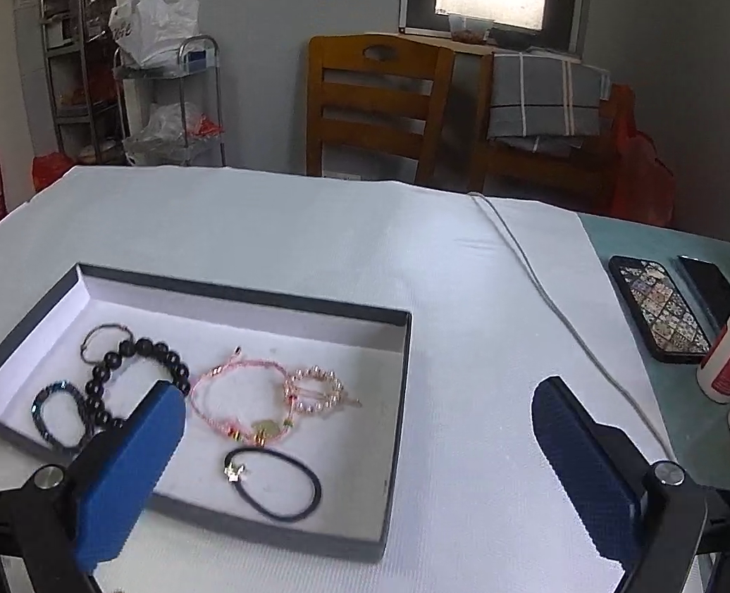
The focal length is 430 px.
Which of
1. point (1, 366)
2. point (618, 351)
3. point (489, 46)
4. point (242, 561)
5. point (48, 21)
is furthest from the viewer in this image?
point (48, 21)

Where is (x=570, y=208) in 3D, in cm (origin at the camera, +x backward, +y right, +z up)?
(-106.0, 55.6, 22.9)

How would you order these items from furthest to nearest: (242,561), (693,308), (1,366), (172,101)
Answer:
(172,101) → (693,308) → (1,366) → (242,561)

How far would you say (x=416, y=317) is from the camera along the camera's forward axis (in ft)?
1.183

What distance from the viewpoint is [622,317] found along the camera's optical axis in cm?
36.7

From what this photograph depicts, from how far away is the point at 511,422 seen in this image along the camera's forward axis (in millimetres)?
279

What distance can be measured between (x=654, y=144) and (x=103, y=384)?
1.271 meters

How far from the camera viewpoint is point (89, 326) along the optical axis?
320mm

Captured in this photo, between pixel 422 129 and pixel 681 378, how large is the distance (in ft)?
3.261

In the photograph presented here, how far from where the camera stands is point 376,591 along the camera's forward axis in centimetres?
18.9

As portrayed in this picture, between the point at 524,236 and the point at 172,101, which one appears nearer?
the point at 524,236

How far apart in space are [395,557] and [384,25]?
4.076 feet

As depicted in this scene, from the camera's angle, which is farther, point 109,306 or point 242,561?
point 109,306

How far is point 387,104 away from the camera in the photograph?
1095 millimetres

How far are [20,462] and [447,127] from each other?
1.163m

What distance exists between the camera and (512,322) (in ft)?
1.180

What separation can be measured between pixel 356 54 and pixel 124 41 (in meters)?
0.666

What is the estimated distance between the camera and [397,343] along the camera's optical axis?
12.58 inches

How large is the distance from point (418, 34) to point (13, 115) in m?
2.149

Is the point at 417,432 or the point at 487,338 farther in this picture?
the point at 487,338

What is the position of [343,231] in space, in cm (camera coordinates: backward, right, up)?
(-46.5, -2.3, 7.0)

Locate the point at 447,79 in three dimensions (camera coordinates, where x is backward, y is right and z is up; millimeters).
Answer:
(-995, 214, 551)

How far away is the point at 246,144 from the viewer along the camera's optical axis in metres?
1.314
